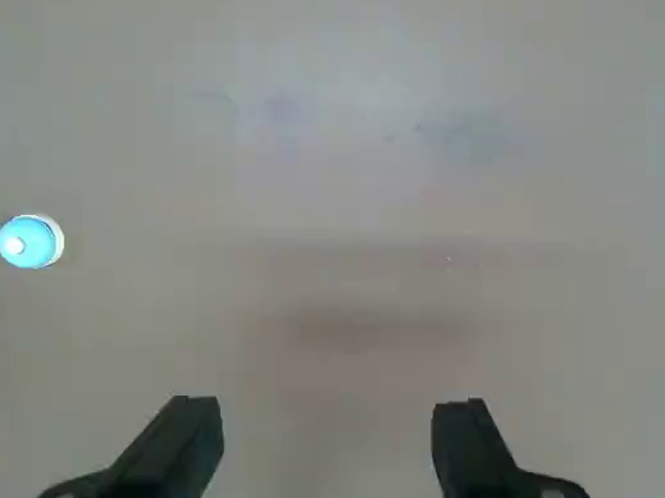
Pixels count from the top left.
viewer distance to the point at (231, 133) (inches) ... 22.5
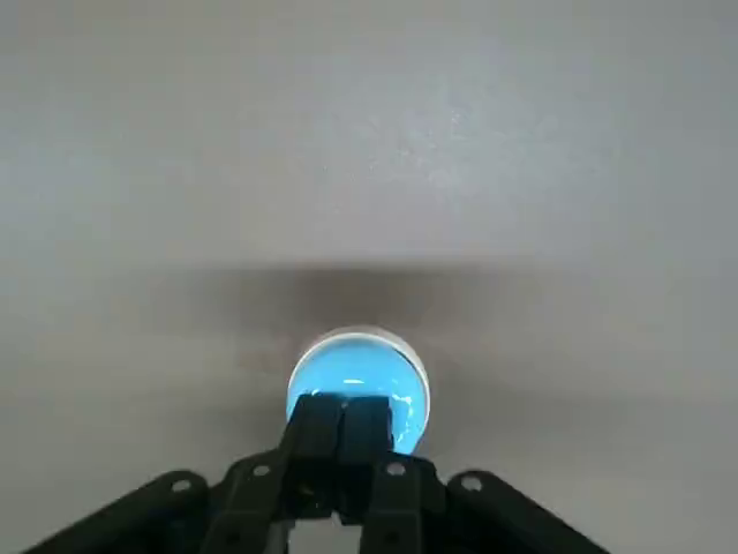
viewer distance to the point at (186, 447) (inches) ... 8.4
